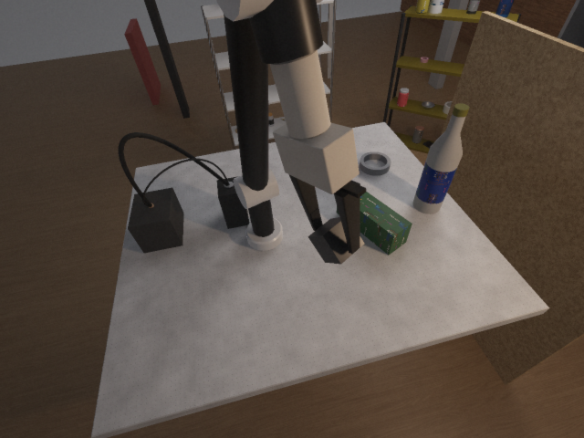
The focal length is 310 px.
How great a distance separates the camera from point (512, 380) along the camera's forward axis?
124.7 cm

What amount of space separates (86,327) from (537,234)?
6.475 feet

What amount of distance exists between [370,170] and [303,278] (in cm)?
44.3

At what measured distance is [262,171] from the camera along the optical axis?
637mm

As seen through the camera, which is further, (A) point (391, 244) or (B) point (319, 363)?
(A) point (391, 244)

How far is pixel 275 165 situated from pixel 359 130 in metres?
0.375

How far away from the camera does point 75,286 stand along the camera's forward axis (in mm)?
1742

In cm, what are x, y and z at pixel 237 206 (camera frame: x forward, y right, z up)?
(82.8, -14.4, 3.3)

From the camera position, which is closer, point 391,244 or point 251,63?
point 251,63

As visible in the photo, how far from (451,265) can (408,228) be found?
13.7cm

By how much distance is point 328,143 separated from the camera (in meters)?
0.300

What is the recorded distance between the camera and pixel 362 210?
2.628ft

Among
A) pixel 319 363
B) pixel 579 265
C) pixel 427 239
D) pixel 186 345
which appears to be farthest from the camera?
pixel 579 265

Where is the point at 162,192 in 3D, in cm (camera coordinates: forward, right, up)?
(84.5, -35.0, 7.0)

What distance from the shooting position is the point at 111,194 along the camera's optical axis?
2267mm

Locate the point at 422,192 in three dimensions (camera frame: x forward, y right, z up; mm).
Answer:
(843, 354, 73)

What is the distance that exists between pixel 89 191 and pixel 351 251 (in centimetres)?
248.4

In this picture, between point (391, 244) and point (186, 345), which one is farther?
point (391, 244)

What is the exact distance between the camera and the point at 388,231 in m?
0.749

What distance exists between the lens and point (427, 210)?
87.1 cm

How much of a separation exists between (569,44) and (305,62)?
0.935 metres

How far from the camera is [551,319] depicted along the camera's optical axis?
3.319ft

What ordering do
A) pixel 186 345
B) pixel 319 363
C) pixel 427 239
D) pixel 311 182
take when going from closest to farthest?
pixel 311 182
pixel 319 363
pixel 186 345
pixel 427 239
